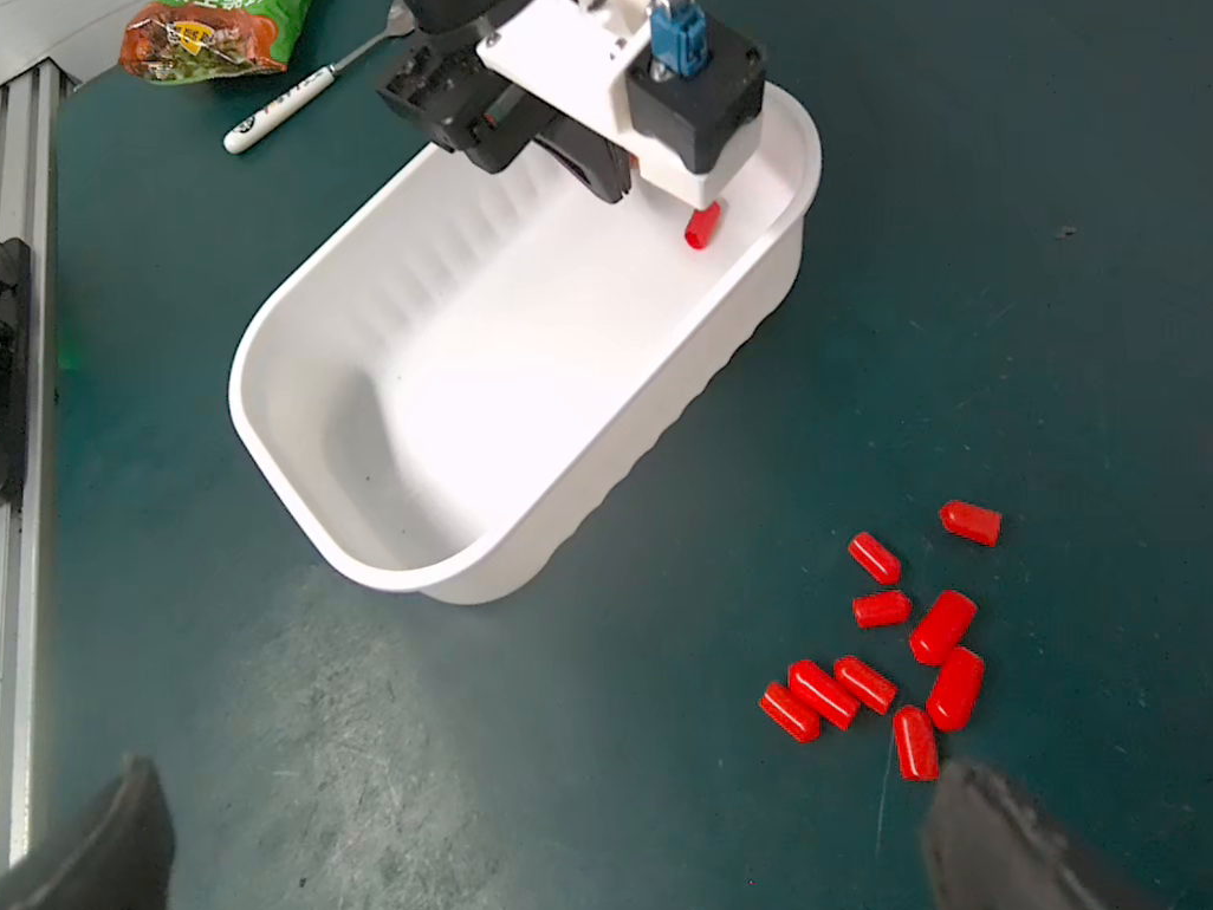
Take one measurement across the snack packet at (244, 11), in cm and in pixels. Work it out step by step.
Real size ≈ 12.3 cm
Edge pixels: (129, 24), (308, 4)
Apparent size = √((308 - 129)² + (24 - 4)²) = 180 px
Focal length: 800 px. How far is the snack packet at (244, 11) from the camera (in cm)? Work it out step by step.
Depth = focal length × real size / apparent size = 800 × 12.3 / 180 = 54.7 cm
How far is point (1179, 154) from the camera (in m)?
0.35
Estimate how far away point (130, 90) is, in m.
0.63
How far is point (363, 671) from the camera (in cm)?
33.3
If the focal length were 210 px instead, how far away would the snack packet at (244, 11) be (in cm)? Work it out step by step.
Depth = focal length × real size / apparent size = 210 × 12.3 / 180 = 14.3 cm
